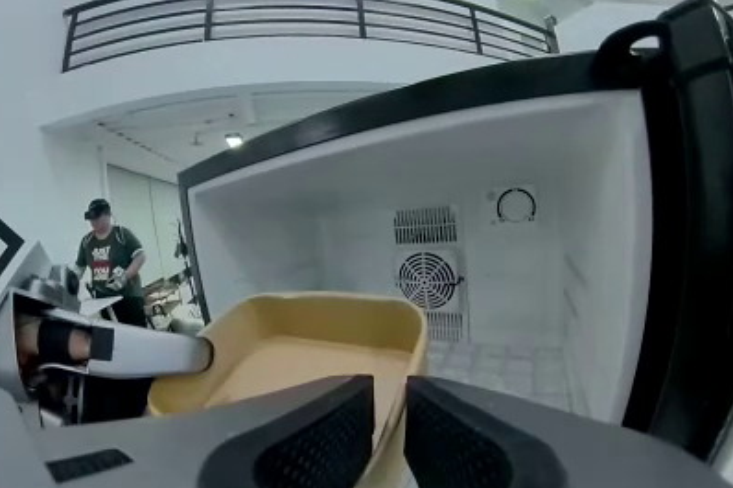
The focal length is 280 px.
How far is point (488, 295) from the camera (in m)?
0.348
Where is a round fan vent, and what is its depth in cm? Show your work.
Pixel: (430, 280)
Opposite edges: (398, 280), (457, 280)
Size in the image = 457 - 398 = 59 px
True size ≈ 8.2 cm
Distance from the camera = focal length × true size / size in the image = 280 × 8.2 / 59 = 38.9 cm
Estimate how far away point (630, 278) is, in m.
0.111
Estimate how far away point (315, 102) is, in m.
3.116
